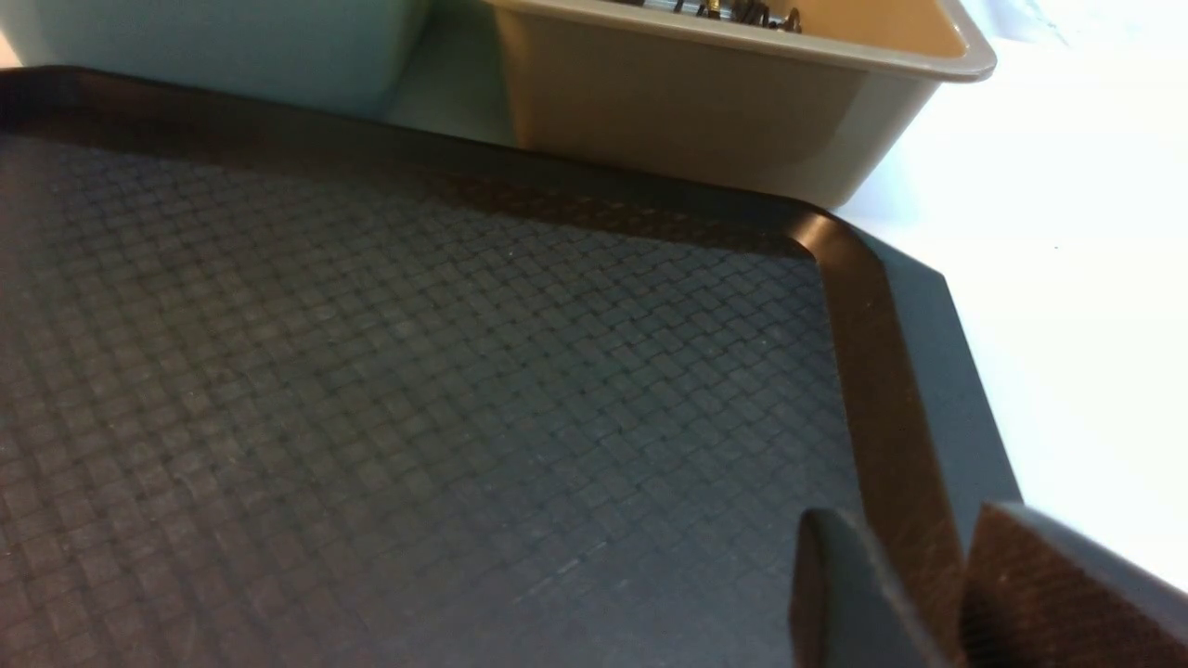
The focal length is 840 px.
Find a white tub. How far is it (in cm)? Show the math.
Location: (694, 98)
Edges: (511, 103), (924, 103)
Span in pixels = 924 - 511 = 413 px
True span ≈ 17.5 cm
Distance = focal length * true span / span in pixels = 840 * 17.5 / 413 = 35.6 cm
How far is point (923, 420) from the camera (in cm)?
26.4
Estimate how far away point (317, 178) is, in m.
0.356
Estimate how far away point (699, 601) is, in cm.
23.2
